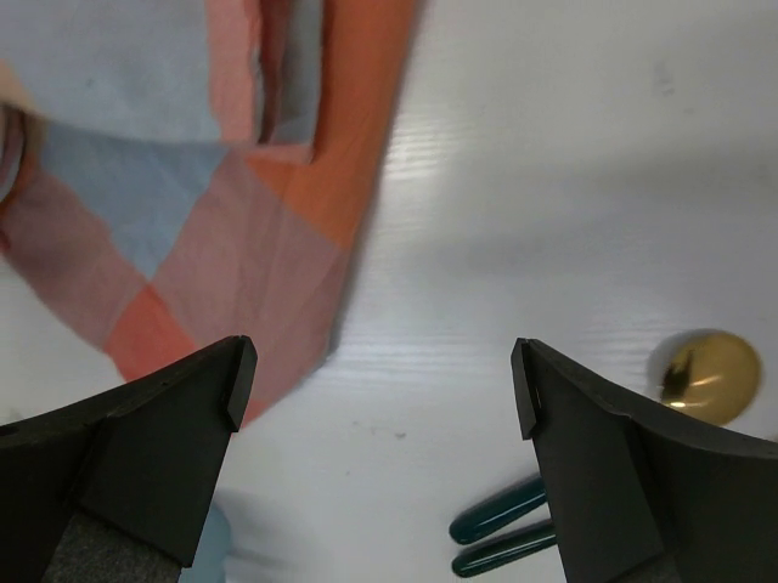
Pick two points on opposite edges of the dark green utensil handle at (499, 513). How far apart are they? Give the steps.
True size ≈ 1.5 cm
Opposite edges: (491, 498), (505, 524)
Size in the image = √((505 - 491)² + (524 - 498)²) = 30 px
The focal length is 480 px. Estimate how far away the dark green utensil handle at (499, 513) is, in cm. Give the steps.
Depth = focal length · true size / size in the image = 480 · 1.5 / 30 = 24.0 cm
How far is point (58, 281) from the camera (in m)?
0.290
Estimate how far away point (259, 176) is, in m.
0.227
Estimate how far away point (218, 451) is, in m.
0.129
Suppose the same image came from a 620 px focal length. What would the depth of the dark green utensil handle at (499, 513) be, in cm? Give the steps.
Depth = focal length · true size / size in the image = 620 · 1.5 / 30 = 31.0 cm
